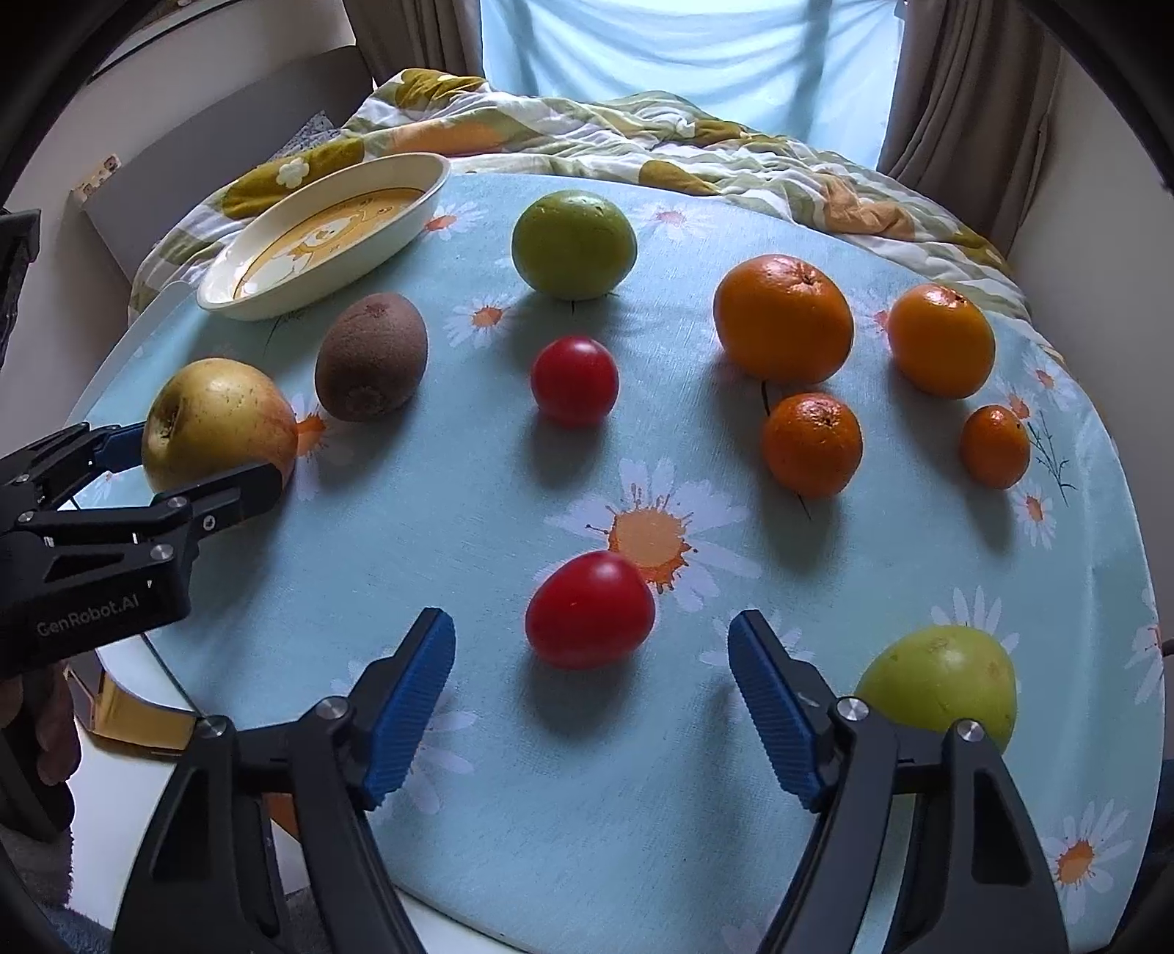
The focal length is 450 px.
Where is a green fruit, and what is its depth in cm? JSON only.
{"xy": [940, 686], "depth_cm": 7.8}
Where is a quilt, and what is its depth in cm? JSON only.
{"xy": [588, 124], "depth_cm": 68.4}
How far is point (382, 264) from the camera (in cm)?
23.2
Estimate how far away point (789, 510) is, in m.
0.15
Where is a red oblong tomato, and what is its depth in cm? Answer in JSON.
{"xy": [590, 610], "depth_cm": 11.0}
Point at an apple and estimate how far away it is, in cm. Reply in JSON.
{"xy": [216, 419], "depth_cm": 11.5}
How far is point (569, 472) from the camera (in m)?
0.16
